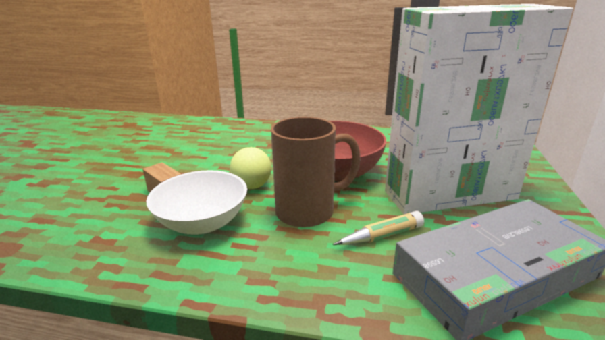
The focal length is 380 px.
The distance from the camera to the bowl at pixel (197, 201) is 486 mm.
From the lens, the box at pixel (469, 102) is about 414 mm away.
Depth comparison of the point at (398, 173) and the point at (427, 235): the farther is the point at (398, 173).
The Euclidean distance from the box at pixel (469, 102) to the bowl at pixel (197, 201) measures 344 mm.
